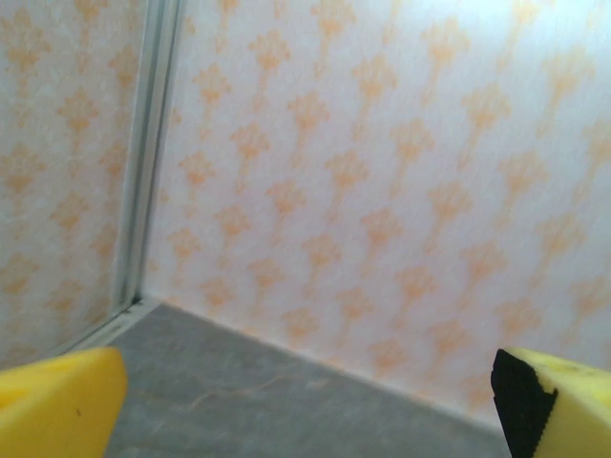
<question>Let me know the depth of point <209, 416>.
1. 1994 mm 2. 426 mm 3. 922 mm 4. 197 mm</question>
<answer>2</answer>
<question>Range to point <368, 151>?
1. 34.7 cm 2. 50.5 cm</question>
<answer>2</answer>
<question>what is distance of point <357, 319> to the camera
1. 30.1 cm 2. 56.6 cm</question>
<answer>2</answer>
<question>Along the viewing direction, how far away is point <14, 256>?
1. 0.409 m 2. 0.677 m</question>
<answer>1</answer>
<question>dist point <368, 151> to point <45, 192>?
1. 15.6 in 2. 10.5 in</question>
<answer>1</answer>
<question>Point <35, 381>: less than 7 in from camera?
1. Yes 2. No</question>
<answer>1</answer>
